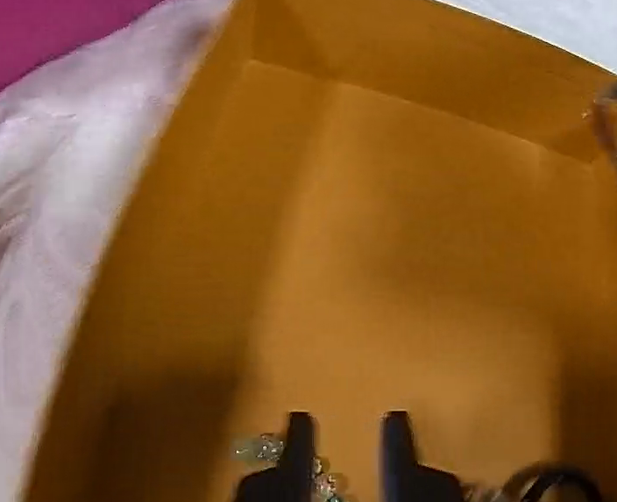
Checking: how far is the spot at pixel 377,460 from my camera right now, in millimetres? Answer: Roughly 177 mm from the viewpoint.
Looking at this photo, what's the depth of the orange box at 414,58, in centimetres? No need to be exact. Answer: Estimated at 25 cm.
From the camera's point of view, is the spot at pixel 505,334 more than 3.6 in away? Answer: yes
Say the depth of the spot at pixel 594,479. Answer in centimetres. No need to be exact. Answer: 18 cm from the camera.
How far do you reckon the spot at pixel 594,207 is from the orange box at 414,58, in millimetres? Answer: About 121 mm.
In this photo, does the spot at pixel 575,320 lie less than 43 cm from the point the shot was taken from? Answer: yes
